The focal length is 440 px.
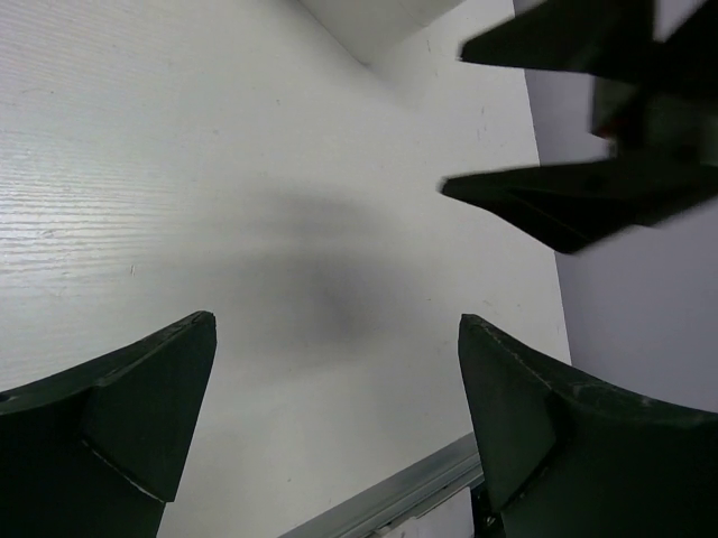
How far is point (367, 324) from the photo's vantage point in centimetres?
40.9

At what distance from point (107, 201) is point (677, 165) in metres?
0.291

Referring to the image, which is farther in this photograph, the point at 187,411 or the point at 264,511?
the point at 264,511

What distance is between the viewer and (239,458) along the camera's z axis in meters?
0.308

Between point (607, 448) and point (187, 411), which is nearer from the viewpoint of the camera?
point (607, 448)

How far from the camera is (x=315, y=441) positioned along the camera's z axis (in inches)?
13.93

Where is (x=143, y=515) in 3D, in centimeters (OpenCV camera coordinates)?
(-4.8, 5.6, 10.0)

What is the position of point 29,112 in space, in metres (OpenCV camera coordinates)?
(-0.184, -0.092, 0.250)

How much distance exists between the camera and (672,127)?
177 millimetres

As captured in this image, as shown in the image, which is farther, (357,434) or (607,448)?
(357,434)

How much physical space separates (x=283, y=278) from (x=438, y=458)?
25.8cm

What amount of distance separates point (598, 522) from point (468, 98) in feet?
1.985

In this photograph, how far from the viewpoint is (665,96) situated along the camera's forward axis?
0.186 meters

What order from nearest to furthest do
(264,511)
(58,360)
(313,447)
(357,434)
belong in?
(58,360) → (264,511) → (313,447) → (357,434)

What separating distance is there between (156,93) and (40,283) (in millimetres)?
147

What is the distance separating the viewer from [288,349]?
348 millimetres

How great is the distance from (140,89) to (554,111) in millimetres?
690

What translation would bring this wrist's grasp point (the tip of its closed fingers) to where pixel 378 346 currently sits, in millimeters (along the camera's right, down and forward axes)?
(32, 53, 267)

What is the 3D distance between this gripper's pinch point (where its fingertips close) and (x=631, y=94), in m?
0.183

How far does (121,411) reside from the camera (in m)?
0.091

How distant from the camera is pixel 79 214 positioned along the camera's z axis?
0.260m

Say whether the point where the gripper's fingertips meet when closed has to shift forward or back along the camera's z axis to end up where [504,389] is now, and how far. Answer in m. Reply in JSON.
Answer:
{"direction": "back", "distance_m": 0.046}

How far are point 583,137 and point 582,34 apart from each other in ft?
1.889

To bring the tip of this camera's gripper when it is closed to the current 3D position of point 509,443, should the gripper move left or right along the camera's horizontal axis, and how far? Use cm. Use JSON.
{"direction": "right", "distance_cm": 4.2}

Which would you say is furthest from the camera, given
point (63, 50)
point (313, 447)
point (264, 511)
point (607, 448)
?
point (313, 447)

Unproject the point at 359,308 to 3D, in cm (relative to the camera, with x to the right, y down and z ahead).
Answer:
(0.8, 3.3, 40.5)

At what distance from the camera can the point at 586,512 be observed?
7.1 centimetres
